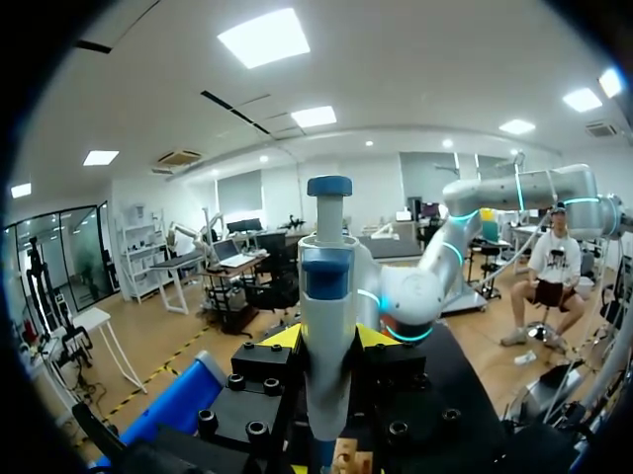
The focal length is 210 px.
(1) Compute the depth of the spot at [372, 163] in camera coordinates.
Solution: ~4.87 m
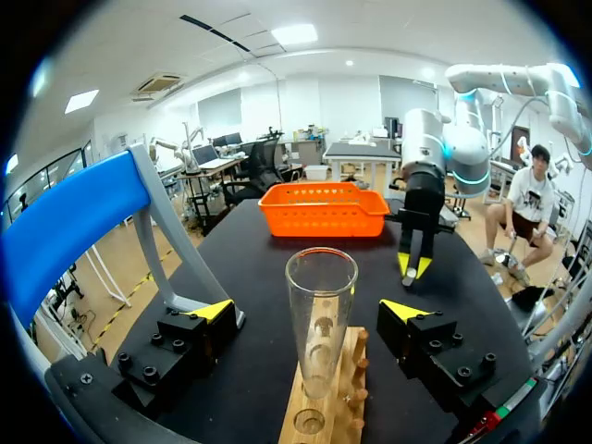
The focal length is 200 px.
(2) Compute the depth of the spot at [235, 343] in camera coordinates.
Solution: ~0.23 m
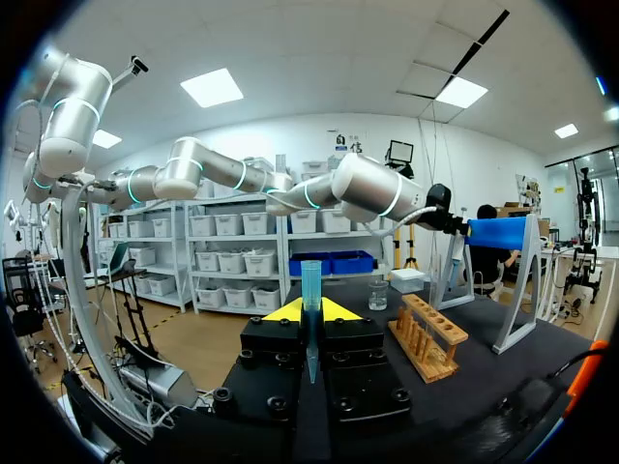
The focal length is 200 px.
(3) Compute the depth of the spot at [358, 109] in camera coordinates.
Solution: ~2.49 m
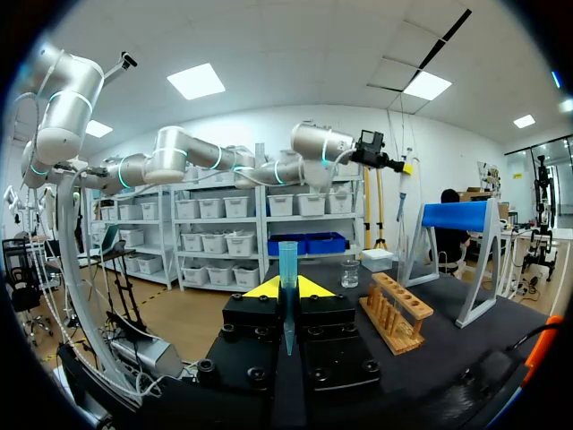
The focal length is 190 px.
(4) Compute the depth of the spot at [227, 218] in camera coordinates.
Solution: ~2.10 m
